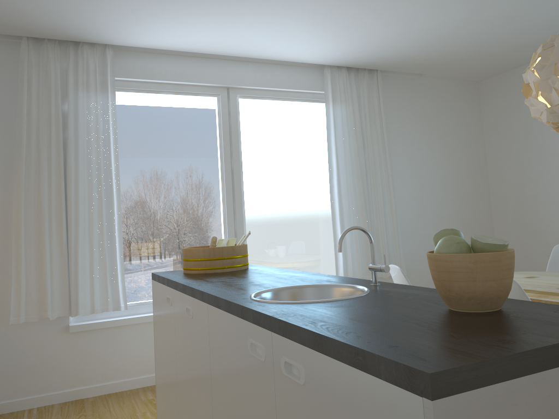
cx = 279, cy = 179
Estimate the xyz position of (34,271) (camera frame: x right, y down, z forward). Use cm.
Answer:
(-176, 67, 348)

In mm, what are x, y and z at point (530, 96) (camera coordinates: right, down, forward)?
(1436, -473, 2759)

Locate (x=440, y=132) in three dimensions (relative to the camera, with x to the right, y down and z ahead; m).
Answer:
(1.78, -0.51, 5.32)

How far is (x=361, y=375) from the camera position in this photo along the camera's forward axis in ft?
2.91

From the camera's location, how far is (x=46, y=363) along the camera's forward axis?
351 centimetres

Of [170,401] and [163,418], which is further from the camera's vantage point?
[163,418]

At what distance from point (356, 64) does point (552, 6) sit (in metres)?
1.70

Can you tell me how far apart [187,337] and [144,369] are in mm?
1978

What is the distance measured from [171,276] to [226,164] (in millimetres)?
1890

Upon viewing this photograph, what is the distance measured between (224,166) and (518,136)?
3192 millimetres

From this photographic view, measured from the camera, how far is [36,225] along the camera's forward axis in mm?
3525

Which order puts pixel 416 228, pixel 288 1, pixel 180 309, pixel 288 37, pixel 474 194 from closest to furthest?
pixel 180 309, pixel 288 1, pixel 288 37, pixel 416 228, pixel 474 194

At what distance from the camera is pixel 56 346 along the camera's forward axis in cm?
355

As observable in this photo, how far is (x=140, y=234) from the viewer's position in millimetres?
3969

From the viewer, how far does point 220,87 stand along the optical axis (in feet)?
14.3

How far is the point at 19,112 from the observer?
3557 mm

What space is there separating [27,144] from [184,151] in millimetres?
1216

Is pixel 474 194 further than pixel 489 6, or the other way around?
pixel 474 194

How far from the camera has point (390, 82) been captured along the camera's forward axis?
5107 millimetres

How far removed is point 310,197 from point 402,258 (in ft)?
3.68

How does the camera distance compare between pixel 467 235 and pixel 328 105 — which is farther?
pixel 467 235

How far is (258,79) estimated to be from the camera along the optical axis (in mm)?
4473

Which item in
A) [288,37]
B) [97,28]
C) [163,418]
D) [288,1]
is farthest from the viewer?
[288,37]
